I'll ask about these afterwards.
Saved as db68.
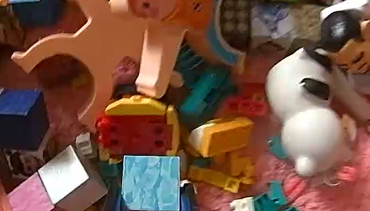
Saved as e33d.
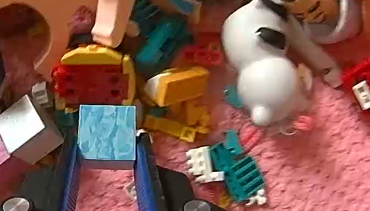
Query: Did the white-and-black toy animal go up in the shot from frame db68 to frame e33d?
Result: yes
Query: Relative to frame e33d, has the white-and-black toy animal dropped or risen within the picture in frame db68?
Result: dropped
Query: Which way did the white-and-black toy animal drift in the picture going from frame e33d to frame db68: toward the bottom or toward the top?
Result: toward the bottom
